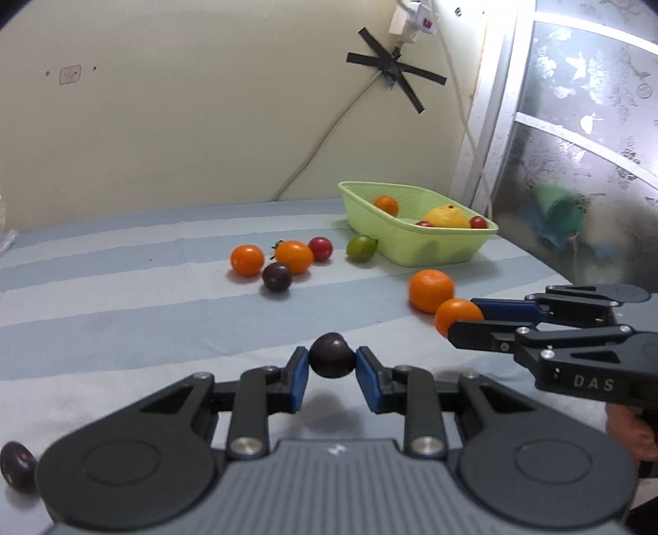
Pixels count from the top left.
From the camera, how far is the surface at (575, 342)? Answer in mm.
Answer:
119 millimeters
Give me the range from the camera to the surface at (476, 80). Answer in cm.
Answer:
54.2 centimeters
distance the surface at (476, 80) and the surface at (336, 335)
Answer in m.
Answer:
0.705 meters
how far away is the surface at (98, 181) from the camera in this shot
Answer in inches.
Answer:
12.7 inches
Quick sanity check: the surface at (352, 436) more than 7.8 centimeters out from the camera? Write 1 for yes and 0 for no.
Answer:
1
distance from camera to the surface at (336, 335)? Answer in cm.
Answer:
15.9 centimeters
